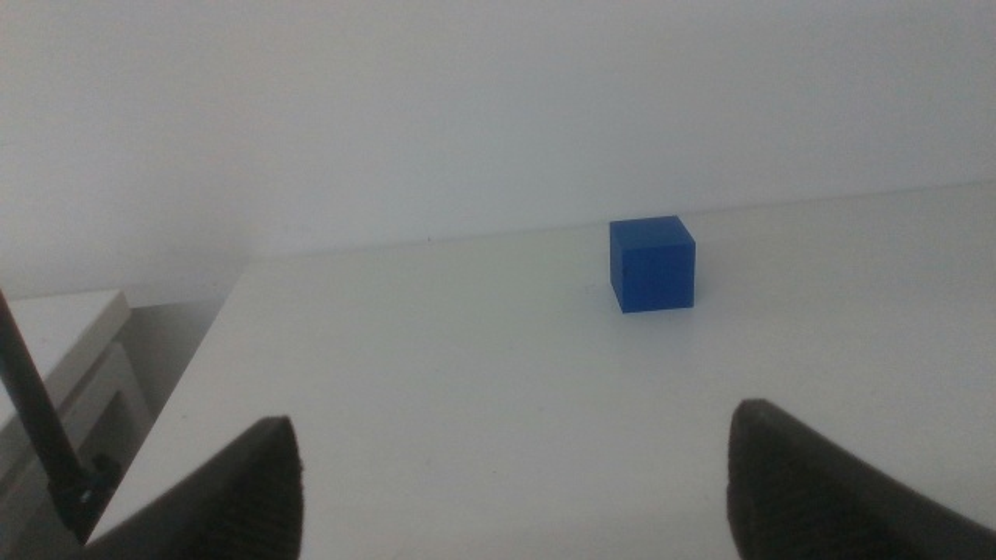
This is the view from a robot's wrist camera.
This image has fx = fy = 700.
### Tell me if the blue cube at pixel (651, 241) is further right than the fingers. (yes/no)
Yes

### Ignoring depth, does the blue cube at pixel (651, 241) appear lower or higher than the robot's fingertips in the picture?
Higher

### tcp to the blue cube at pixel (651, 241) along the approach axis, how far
Roughly 0.356 m

